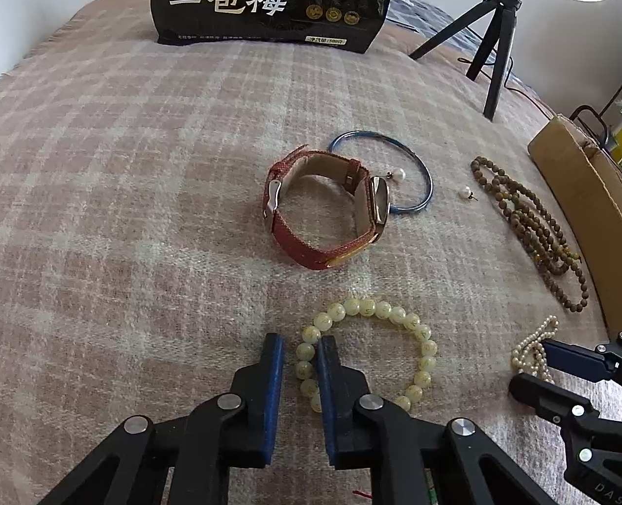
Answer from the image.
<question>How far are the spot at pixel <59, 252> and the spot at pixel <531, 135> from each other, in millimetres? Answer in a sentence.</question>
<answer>Taking depth into account, the spot at pixel <59, 252> and the spot at pixel <531, 135> are 506 millimeters apart.</answer>
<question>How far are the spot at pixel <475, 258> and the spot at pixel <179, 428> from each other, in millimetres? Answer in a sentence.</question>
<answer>Taking depth into account, the spot at pixel <475, 258> and the spot at pixel <179, 428> are 171 millimeters apart.</answer>
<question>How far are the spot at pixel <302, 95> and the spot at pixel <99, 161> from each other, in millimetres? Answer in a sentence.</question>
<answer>Taking depth into account, the spot at pixel <302, 95> and the spot at pixel <99, 161> are 146 millimeters apart.</answer>
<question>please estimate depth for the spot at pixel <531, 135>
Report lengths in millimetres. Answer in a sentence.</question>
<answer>In camera coordinates, the spot at pixel <531, 135> has a depth of 319 millimeters.</answer>
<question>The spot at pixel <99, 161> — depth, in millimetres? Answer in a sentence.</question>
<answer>Along the camera's viewing axis, the spot at pixel <99, 161> is 135 millimeters out.</answer>
